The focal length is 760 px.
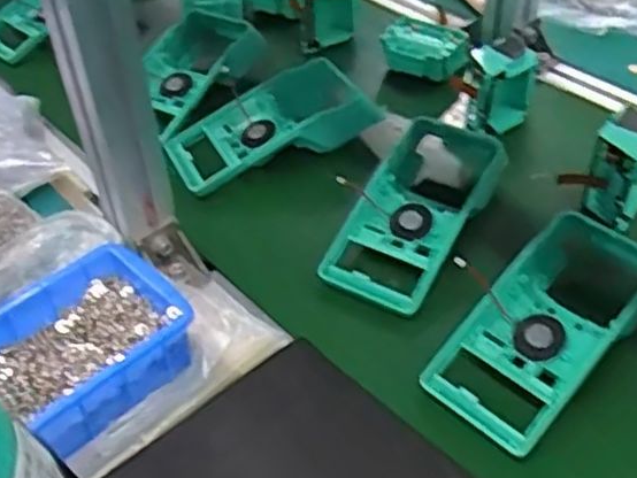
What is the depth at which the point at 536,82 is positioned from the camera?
71.4 cm

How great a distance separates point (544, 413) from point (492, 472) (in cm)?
4.8

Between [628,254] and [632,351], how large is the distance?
8.8cm

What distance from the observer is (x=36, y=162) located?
0.628m

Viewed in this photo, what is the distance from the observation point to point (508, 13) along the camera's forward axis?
0.766m

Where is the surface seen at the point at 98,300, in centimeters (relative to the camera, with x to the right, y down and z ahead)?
(-15.1, 4.2, 52.6)

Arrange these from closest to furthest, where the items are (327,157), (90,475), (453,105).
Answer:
(90,475)
(327,157)
(453,105)

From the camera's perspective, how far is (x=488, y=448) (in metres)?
0.472

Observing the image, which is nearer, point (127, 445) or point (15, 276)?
point (127, 445)

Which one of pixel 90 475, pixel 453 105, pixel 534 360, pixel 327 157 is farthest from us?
pixel 453 105

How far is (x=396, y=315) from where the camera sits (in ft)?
1.796

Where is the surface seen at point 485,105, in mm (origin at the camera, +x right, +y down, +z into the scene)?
(151, -121, 687)

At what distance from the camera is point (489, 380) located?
0.497m

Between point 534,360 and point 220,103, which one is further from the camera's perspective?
point 220,103

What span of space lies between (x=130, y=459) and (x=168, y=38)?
45.1cm

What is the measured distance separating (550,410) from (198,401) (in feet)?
0.712

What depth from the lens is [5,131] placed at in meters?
0.662

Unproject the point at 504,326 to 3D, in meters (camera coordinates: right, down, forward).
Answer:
(0.126, 0.059, 0.519)

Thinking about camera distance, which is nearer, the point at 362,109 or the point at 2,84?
the point at 362,109

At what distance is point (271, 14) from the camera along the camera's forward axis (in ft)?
2.813

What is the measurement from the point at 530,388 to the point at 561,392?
20mm

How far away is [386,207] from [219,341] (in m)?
0.185

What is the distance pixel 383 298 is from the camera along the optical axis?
0.552m
